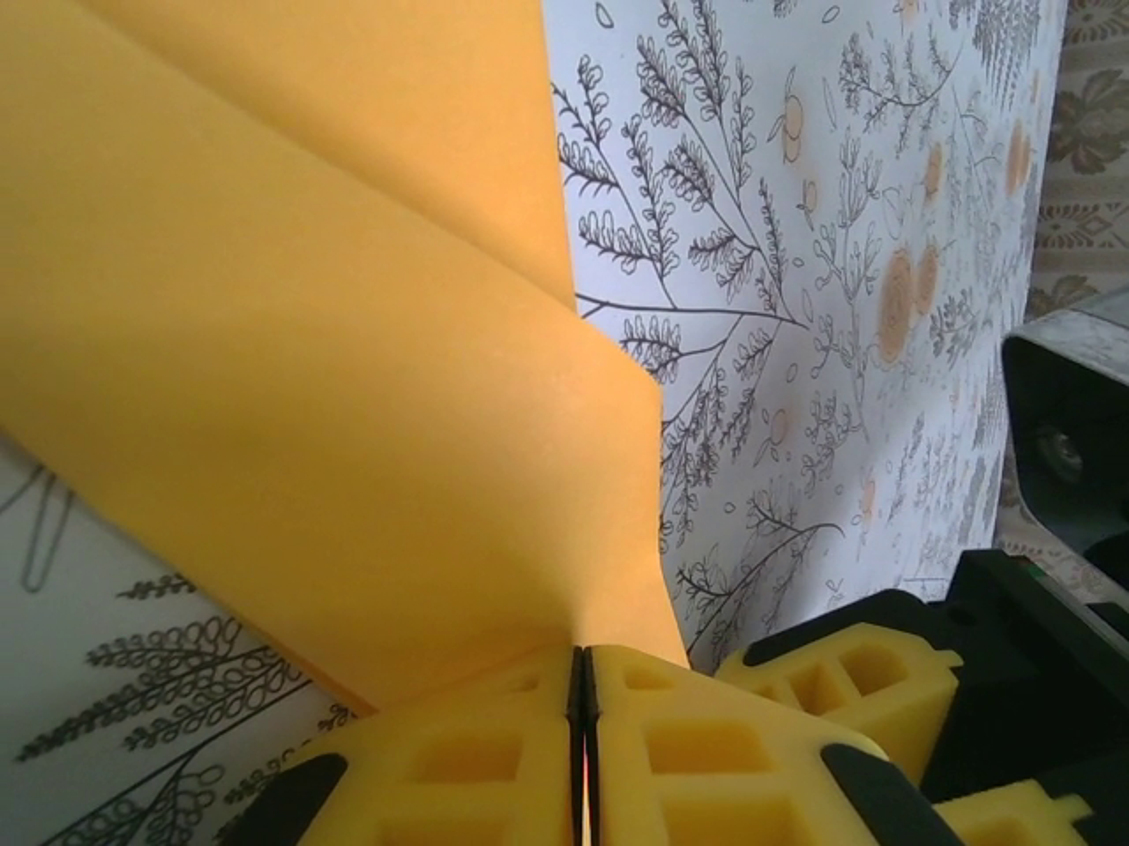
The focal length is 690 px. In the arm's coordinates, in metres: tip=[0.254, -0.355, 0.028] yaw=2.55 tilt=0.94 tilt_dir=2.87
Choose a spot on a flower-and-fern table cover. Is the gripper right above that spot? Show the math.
Flower-and-fern table cover: at (801, 180)
Where the gripper would land: (516, 647)
Error right in the image ≈ 0.094 m
Error up in the image ≈ 0.075 m
Image right, in the arm's axes = (cos(yaw), sin(yaw)) = (cos(2.55), sin(2.55)) = (-0.830, 0.558)
Image up, in the arm's axes = (-sin(yaw), cos(yaw)) = (-0.558, -0.830)
Move = error right × image right + error up × image up = 0.094 × (-0.830, 0.558) + 0.075 × (-0.558, -0.830) = (-0.120, -0.010) m
Goal = tip + move = (0.254, -0.355) + (-0.120, -0.010) = (0.134, -0.365) m
Distance to move = √((-0.120)² + (-0.010)²) = 0.120 m
Lined up (within 0.02 m)? 0.120 ≥ 0.02, so no
